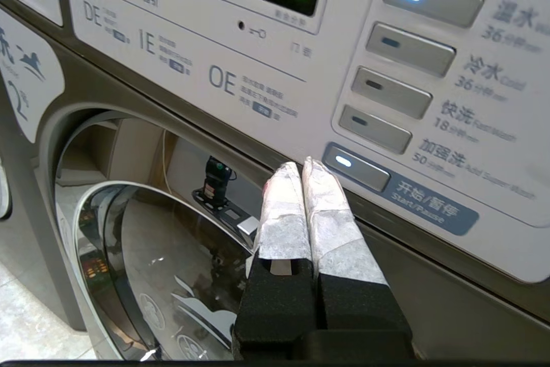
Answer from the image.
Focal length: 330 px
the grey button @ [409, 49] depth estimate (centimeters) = 11.3
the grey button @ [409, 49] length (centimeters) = 2.9
